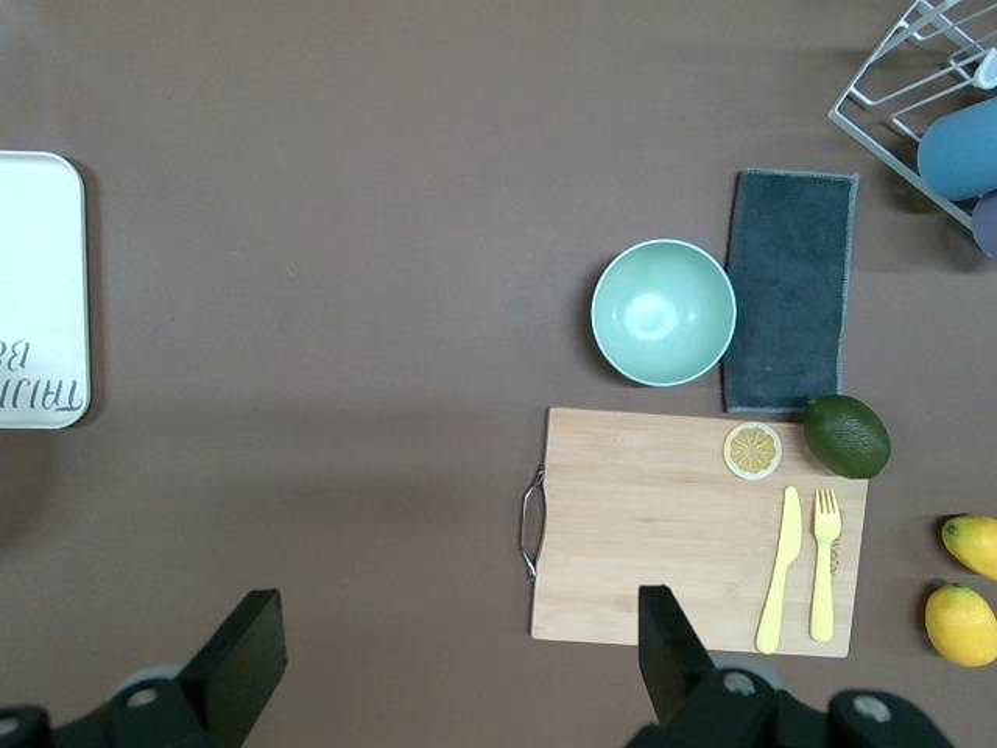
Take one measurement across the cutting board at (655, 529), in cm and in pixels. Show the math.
Physical span ≈ 32.3 cm
Edge pixels: (543, 522), (861, 542)
Span in pixels = √((861 - 543)² + (542 - 522)²) = 319 px
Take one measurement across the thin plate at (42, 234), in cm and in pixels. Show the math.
Physical span ≈ 26.5 cm
Edge pixels: (45, 153), (45, 427)
Span in pixels = 427 - 153 = 274 px
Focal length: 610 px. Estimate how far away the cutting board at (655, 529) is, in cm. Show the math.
Distance from the camera = focal length · physical span / span in pixels = 610 · 32.3 / 319 = 61.8 cm
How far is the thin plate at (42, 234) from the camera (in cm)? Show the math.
Distance from the camera = focal length · physical span / span in pixels = 610 · 26.5 / 274 = 59.0 cm
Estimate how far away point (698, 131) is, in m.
0.582
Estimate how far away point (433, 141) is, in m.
0.579
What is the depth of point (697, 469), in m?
0.594
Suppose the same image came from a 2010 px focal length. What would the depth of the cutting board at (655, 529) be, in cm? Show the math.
Distance from the camera = focal length · physical span / span in pixels = 2010 · 32.3 / 319 = 203.5 cm
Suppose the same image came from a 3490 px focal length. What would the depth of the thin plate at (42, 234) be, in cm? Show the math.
Distance from the camera = focal length · physical span / span in pixels = 3490 · 26.5 / 274 = 337.5 cm
